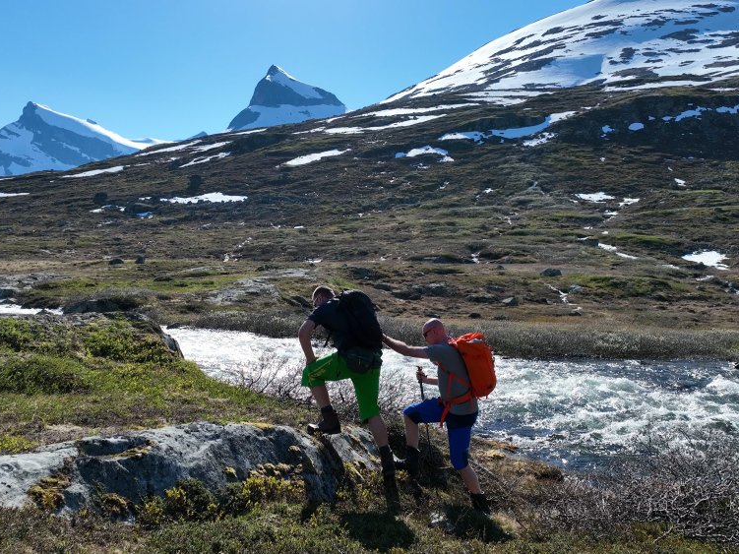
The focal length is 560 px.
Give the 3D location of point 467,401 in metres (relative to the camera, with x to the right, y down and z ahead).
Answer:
(1.52, 1.93, 8.68)

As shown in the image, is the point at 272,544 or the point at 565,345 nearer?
the point at 272,544

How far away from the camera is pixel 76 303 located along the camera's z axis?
37038 mm

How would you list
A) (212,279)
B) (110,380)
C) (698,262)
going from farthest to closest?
(698,262)
(212,279)
(110,380)

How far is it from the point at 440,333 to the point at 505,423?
37.4 ft

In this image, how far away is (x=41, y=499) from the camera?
237 inches

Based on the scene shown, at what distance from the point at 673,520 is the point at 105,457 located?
833cm

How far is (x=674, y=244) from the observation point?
7694 cm

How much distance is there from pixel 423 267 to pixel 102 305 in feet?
122

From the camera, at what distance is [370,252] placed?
76440 mm

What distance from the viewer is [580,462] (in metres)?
15.5

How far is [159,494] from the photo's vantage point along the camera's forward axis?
6.87 metres

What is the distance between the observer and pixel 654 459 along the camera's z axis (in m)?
11.9

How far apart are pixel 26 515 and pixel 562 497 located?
812 cm

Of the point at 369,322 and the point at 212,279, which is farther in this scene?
the point at 212,279

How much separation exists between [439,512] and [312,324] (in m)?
3.43

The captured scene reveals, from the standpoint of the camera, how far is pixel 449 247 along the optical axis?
76.1 metres

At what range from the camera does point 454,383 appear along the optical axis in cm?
867

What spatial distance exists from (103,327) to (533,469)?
40.9 ft

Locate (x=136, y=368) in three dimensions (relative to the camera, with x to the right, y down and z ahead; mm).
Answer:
(-5833, 2292, 14036)

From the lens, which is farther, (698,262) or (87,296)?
(698,262)

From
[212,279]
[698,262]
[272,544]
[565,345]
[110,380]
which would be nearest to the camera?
[272,544]

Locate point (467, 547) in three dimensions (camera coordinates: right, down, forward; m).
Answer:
(1.26, 3.46, 7.19)
